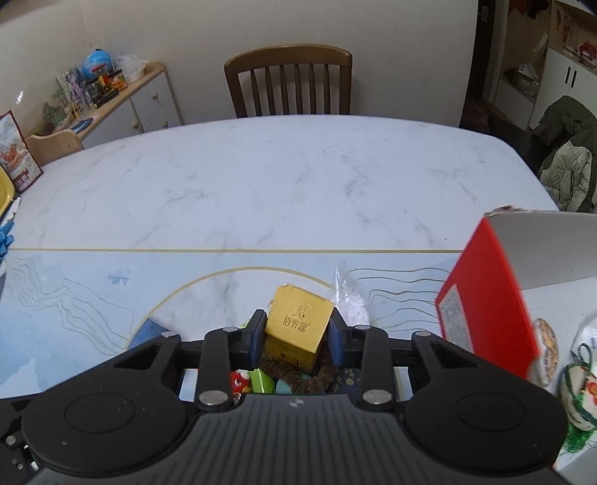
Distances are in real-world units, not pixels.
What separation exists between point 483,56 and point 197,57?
2.723m

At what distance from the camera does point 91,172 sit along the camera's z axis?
1.455 feet

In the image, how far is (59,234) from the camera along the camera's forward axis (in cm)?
34.0

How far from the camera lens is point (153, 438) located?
39mm

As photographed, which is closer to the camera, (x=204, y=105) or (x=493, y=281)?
(x=493, y=281)

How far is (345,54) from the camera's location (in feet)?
2.506

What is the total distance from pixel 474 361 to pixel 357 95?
1.182 meters

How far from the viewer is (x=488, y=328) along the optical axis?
0.137 metres

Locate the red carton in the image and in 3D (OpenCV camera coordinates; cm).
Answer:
(485,298), at (11.9, 3.1, 14.4)

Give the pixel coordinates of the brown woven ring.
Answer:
(294, 375)

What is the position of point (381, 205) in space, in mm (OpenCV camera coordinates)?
(98, -50, 307)

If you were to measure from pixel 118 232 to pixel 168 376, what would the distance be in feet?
1.092

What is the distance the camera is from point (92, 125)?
1.892ft

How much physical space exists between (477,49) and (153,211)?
311.0 cm

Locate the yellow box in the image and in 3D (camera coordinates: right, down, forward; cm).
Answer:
(300,328), at (0.2, 3.8, 12.9)

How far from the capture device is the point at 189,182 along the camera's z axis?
1.205 ft

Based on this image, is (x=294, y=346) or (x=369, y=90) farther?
(x=369, y=90)

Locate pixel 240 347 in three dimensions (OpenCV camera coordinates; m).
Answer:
(-0.020, 0.035, 0.093)

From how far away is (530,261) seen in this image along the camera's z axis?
0.181 meters

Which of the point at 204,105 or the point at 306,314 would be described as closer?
the point at 306,314
